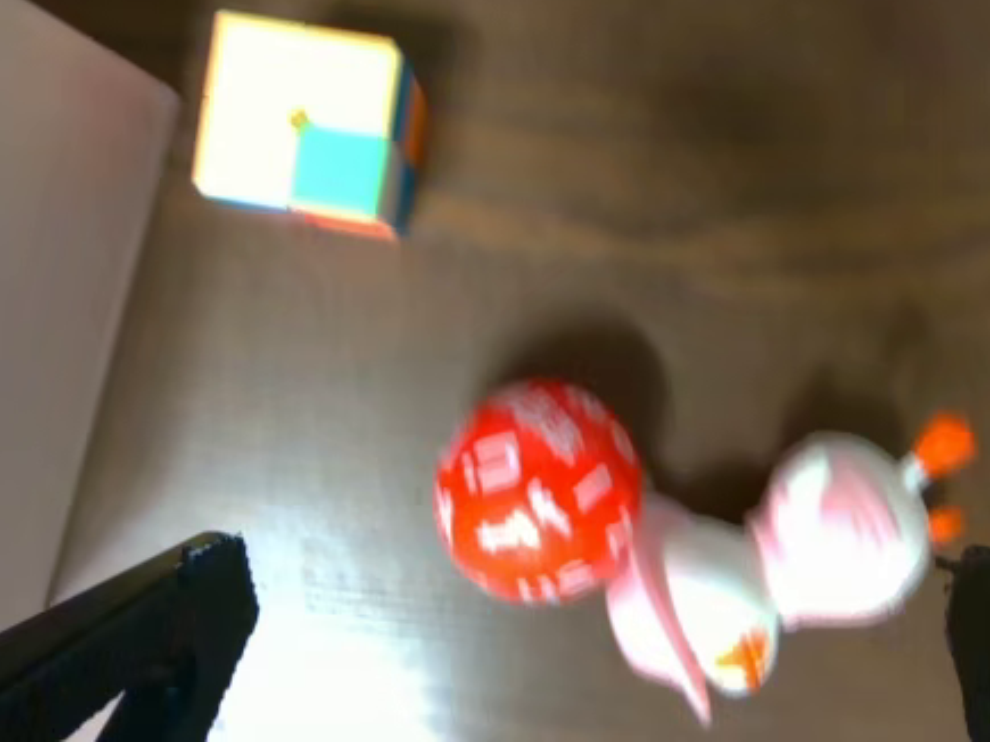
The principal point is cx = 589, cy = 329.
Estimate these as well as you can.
how far away is the red ball from the gripper's fingertips in x, y and z? use cm and camera axes x right, y down, z forward, measuring from the fingertips.
=> (-1.4, 0.7, 10.4)
